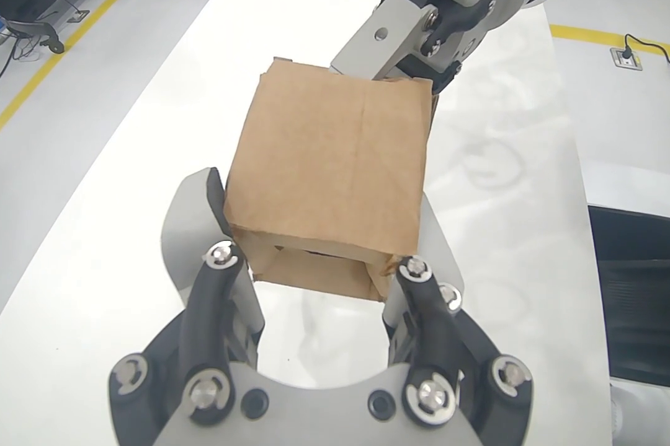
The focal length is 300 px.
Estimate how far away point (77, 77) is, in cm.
147.3
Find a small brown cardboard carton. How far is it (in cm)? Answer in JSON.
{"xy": [327, 175], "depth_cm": 10.8}
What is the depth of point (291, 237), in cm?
10.0
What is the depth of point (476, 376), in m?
0.07
